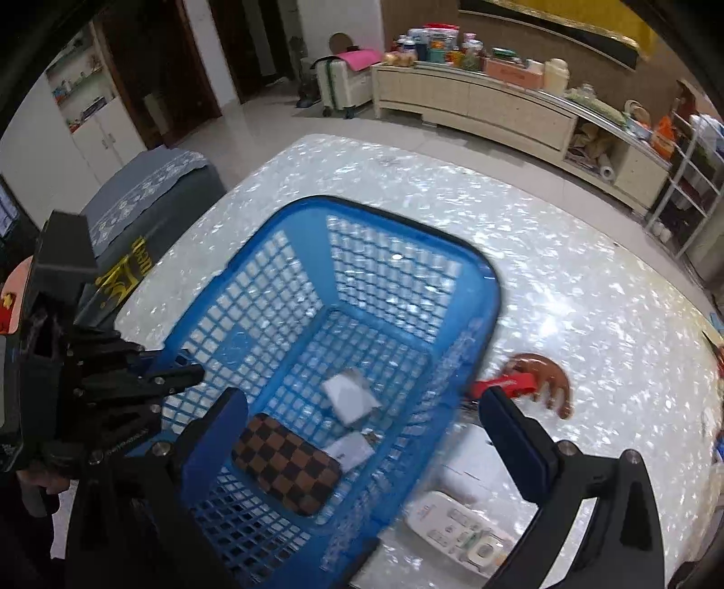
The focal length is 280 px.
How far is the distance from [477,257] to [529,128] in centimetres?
146.0

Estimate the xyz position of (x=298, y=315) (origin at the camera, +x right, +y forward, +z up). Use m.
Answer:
(-0.066, 0.277, -0.004)

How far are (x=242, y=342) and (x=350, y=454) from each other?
13.6 cm

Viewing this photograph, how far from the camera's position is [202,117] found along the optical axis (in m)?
2.200

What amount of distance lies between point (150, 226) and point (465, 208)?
29.49 inches

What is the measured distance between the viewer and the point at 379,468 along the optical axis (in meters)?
0.222

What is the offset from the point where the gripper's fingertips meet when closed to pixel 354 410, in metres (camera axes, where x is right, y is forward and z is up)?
(-0.009, 0.105, -0.051)

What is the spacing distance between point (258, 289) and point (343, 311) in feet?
0.361

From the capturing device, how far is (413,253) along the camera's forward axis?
0.197 m

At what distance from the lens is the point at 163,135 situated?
2306 millimetres

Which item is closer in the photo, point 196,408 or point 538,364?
point 196,408

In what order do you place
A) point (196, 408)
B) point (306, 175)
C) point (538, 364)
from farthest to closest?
point (306, 175) > point (538, 364) > point (196, 408)

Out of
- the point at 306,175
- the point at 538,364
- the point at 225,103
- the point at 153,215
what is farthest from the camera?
the point at 225,103

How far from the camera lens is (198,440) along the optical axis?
0.224 feet

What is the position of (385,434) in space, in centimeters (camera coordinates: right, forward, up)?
(2.0, 24.0, -11.5)

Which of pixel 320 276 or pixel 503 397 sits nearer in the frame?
pixel 503 397

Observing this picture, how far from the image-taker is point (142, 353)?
15.1 cm

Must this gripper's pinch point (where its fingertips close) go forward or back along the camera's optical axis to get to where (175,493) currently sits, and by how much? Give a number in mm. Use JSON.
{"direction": "back", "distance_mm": 81}

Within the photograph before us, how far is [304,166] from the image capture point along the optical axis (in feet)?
1.529

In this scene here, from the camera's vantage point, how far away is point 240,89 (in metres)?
2.187

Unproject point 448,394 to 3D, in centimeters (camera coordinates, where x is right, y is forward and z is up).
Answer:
(4.4, 13.4, -4.3)

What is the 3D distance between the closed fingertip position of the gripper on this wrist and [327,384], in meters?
0.127

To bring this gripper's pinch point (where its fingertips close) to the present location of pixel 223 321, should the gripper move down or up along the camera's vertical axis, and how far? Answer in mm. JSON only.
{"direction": "up", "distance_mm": 28}

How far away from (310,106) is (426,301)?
7.552 feet

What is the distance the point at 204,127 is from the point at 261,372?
3.095 m

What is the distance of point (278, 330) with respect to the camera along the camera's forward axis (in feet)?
0.856
